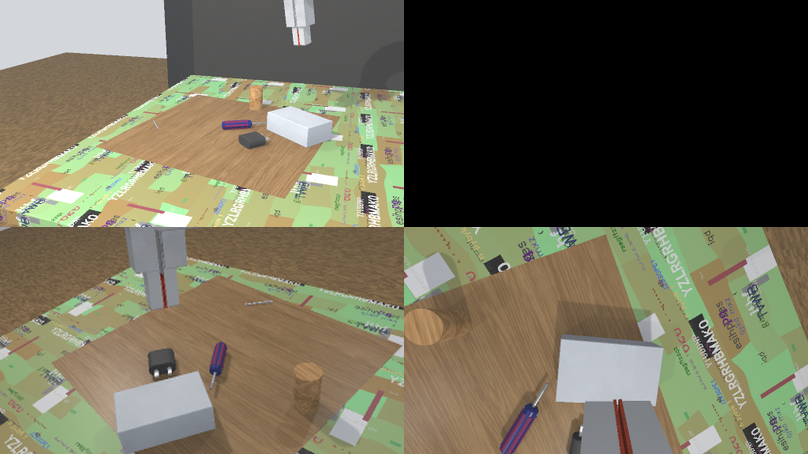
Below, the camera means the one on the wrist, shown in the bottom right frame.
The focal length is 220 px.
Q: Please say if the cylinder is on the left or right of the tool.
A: left
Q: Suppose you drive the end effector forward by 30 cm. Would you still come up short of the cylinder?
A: no
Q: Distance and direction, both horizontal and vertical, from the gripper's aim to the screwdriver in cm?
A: 10.9 cm to the left and 12.1 cm down
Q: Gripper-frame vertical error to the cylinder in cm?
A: 2.0 cm up
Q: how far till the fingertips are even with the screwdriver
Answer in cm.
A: 15.7 cm
